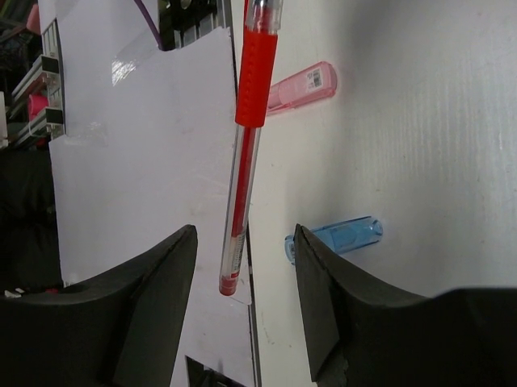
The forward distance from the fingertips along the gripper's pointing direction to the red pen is 1.5 cm.
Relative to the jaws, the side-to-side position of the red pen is 0.7 cm to the right.
